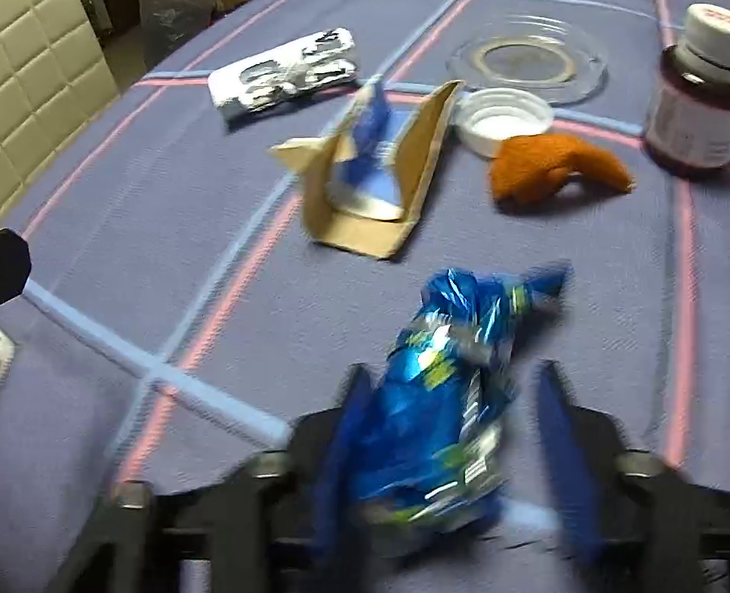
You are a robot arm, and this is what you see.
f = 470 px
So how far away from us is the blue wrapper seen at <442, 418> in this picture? 94 millimetres
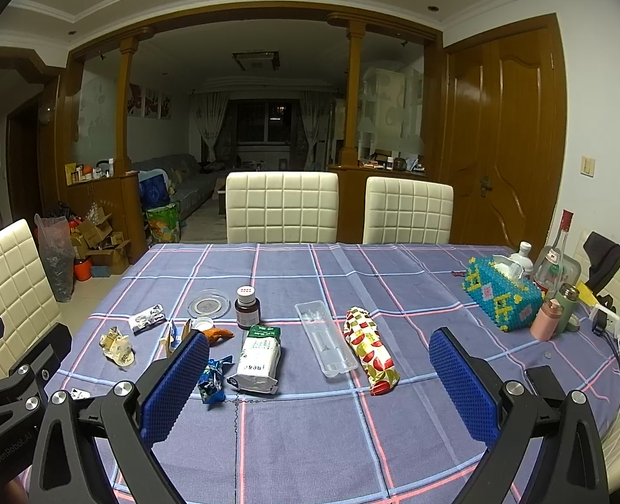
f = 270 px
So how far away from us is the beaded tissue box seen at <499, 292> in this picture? 461 millimetres
